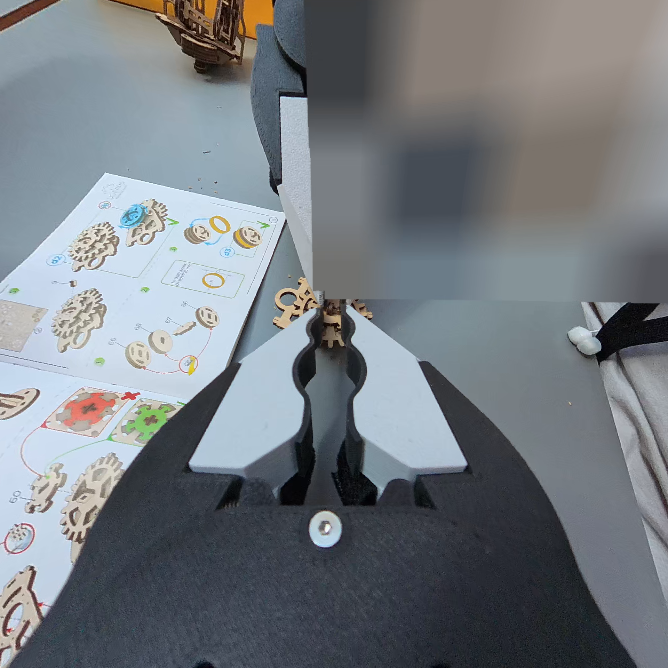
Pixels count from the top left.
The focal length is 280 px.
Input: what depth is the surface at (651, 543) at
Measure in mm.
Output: It's about 154 millimetres away.
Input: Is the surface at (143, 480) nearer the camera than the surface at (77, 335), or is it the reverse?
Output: The surface at (143, 480) sits closer.
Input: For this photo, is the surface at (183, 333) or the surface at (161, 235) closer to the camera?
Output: The surface at (183, 333) is the nearer one.
